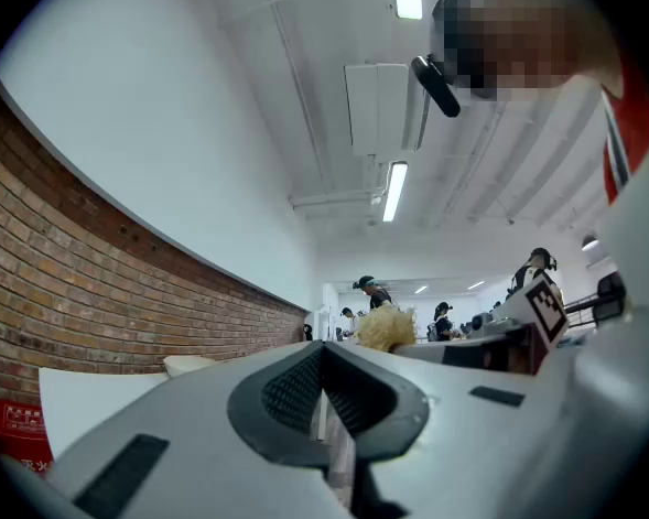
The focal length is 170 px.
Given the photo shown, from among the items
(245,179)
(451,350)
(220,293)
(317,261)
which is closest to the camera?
(451,350)

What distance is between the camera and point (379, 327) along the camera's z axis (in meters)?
0.138

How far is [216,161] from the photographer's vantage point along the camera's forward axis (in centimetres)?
95.4

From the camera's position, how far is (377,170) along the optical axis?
2004 millimetres

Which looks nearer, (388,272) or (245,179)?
(245,179)

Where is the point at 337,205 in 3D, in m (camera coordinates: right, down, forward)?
(0.201, -0.820, 2.453)

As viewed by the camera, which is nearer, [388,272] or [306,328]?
[306,328]

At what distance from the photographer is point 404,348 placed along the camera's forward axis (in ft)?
0.402

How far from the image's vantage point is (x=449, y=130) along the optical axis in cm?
163.9

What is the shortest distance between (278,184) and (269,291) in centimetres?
134.0

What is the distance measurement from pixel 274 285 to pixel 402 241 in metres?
3.215

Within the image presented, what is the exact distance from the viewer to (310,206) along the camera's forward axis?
2506 mm

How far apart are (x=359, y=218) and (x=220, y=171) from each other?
8.503 feet

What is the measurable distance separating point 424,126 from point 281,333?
315.7cm

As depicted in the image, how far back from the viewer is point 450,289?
4.065m

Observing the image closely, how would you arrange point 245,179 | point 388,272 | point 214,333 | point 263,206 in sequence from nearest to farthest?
point 214,333
point 245,179
point 263,206
point 388,272

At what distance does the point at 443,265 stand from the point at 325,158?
135.49 inches

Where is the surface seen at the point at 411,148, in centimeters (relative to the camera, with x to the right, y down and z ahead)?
(97.0, -123.7, 153.6)

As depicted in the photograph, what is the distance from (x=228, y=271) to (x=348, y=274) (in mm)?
2927

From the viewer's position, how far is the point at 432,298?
424.0 cm

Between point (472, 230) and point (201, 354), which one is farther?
point (472, 230)

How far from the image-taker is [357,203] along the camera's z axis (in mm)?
2383

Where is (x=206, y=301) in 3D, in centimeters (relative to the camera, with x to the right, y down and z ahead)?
(-85.6, 30.5, 104.1)
